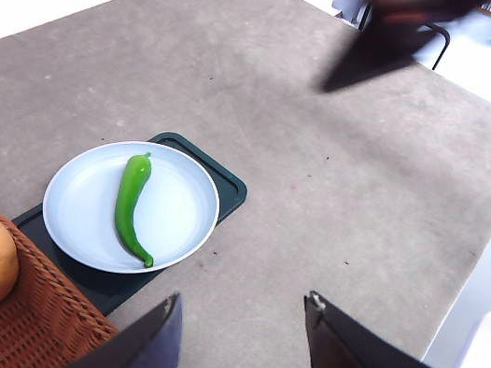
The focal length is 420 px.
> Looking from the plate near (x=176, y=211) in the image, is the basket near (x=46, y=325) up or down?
down
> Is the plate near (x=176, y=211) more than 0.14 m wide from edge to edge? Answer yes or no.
Yes
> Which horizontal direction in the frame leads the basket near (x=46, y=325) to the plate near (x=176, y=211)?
right
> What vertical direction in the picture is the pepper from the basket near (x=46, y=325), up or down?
up
